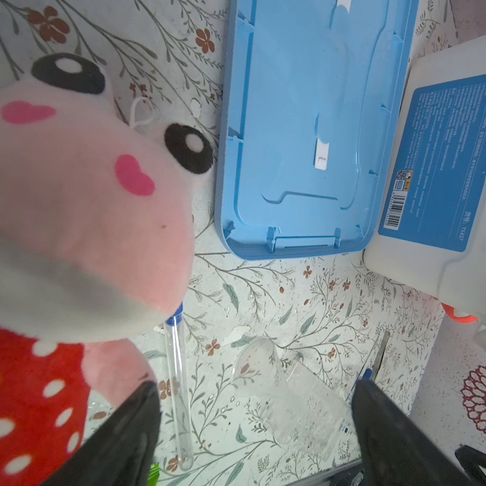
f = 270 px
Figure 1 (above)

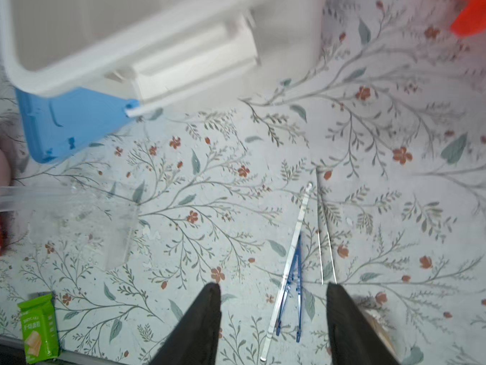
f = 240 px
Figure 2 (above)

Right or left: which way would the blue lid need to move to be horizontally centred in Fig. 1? left
